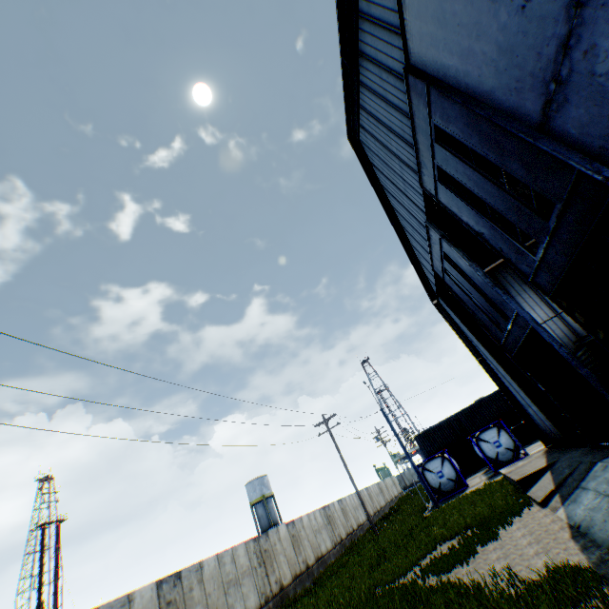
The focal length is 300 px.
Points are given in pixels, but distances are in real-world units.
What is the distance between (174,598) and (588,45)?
64.9 ft

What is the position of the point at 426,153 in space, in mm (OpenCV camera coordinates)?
(4091, -5046, 10188)

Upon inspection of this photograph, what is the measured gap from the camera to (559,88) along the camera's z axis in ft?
16.8

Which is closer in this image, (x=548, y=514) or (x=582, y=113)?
(x=582, y=113)

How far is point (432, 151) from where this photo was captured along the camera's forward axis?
31.9 ft

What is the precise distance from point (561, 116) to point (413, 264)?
15.8 metres

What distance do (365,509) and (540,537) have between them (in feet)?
56.3

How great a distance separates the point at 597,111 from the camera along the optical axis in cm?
482

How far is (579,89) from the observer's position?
487cm

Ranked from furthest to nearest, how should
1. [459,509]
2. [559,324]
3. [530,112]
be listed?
[559,324], [459,509], [530,112]

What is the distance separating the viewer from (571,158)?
18.2ft

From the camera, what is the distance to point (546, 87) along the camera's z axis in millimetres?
5309

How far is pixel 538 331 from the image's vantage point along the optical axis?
10625mm

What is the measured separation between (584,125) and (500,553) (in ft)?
37.6

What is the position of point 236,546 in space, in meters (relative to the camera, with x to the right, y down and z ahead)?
(-3.66, 13.02, 16.38)

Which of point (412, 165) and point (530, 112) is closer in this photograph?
point (530, 112)

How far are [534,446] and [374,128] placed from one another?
29.8 meters

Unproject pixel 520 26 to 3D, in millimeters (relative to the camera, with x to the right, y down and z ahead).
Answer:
(3605, -4635, 5070)

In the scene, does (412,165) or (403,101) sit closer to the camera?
(403,101)

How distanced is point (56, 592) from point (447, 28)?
3766 inches

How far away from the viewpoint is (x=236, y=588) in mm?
14922

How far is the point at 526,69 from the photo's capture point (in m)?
5.45

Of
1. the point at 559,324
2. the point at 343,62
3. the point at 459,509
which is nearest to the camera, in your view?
the point at 343,62
